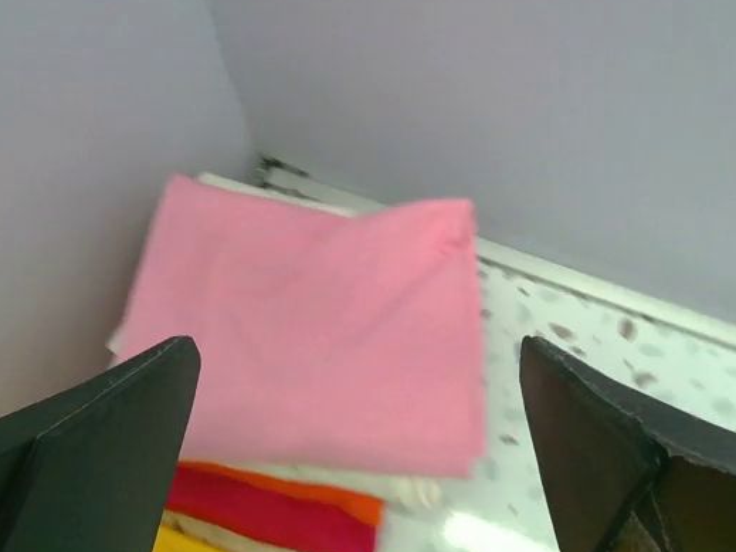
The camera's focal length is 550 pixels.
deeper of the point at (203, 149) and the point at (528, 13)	the point at (203, 149)
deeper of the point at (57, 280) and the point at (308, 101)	the point at (308, 101)
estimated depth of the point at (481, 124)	0.428 m
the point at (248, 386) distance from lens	0.394 m
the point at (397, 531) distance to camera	0.449 m
